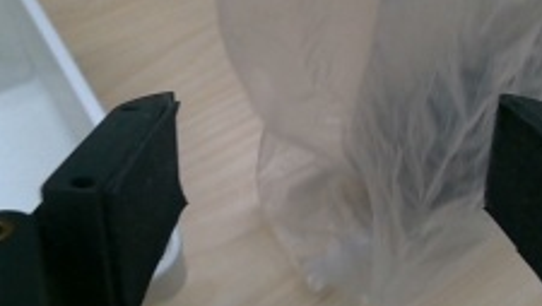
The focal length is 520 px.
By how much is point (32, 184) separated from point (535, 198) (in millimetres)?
217

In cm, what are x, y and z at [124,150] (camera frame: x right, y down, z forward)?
(-2.2, 0.0, 8.2)

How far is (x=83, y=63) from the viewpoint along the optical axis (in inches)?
11.10

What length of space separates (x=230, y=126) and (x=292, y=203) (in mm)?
56

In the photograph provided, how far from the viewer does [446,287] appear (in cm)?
21.9

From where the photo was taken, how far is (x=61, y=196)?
72mm

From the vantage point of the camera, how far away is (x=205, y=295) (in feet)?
0.711

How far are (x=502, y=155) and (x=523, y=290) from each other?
5.84 inches

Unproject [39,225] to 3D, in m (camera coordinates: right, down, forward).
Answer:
(-0.032, 0.010, 0.075)

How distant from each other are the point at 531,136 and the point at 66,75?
0.146 metres

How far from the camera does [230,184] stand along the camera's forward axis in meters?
0.244

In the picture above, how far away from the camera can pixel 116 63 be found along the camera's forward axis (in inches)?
11.11

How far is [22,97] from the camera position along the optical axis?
0.881ft

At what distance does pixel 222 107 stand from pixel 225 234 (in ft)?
0.229

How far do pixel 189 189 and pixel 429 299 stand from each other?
11.6 cm

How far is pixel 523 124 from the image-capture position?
0.092m

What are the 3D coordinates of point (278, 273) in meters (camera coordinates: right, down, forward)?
(0.003, 0.050, 0.222)

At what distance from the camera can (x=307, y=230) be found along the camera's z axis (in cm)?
22.6
